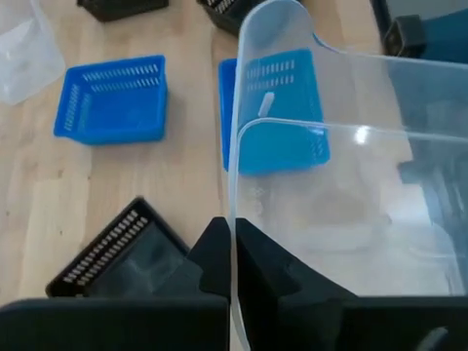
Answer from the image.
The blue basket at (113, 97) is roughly 0.156 m across.
